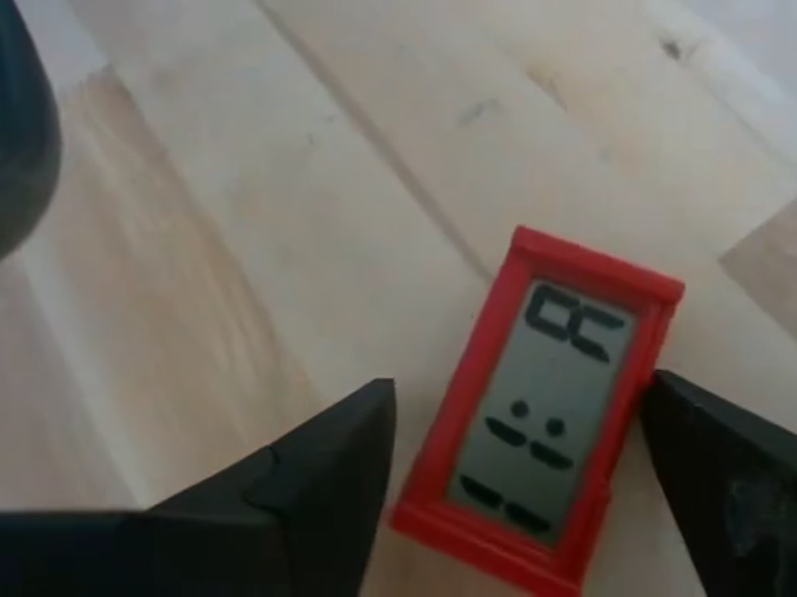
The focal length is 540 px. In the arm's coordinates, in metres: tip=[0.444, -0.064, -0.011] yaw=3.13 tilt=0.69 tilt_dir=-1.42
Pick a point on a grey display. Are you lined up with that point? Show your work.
Grey display: at (548, 407)
Where the gripper would land if lowered straight down: (526, 397)
Offset right in the image ≈ 0.004 m
Offset up in the image ≈ -0.003 m
Image right, in the arm's axes = (cos(yaw), sin(yaw)) = (cos(3.13), sin(3.13)) = (-1.000, 0.012)
Image up, in the arm's axes = (-sin(yaw), cos(yaw)) = (-0.012, -1.000)
Move = offset right × image right + offset up × image up = 0.004 × (-1.000, 0.012) + (-0.003) × (-0.012, -1.000) = (-0.004, 0.003) m
New position = tip + move = (0.444, -0.064) + (-0.004, 0.003) = (0.440, -0.061) m
Distance to move = √((-0.004)² + 0.003²) = 0.005 m
Lined up (within 0.02 m)? 0.005 < 0.02, so yes
